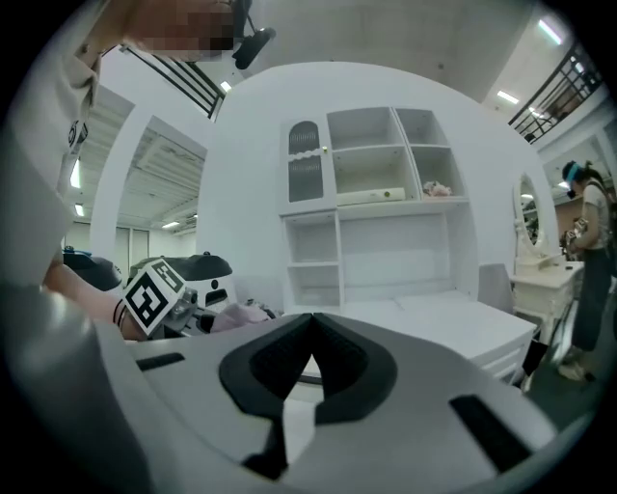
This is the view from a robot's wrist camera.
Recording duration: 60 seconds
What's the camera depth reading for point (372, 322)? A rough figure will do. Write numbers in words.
fifty-one centimetres

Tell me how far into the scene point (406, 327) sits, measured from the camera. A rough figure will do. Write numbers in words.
forty-three centimetres

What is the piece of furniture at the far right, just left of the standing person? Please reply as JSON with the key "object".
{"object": "dressing table with an oval mirror"}

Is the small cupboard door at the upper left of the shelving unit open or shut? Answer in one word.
Shut

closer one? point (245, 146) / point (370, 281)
point (370, 281)

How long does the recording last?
60 seconds

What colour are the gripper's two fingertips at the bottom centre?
The gripper's fingertips are black.

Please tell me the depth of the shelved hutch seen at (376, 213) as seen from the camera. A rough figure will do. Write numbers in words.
seventy-three centimetres

